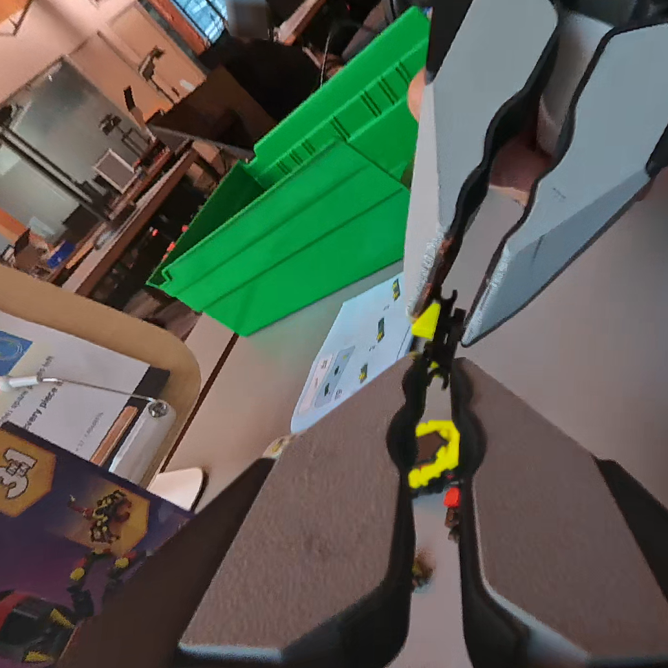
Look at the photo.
The scene depth at the point at 171,480 is 47.0 cm.
The z-distance from the camera to the point at 602,284 is 24.2 cm.
The estimated depth of the point at 438,268 from the camera is 13.7 cm.
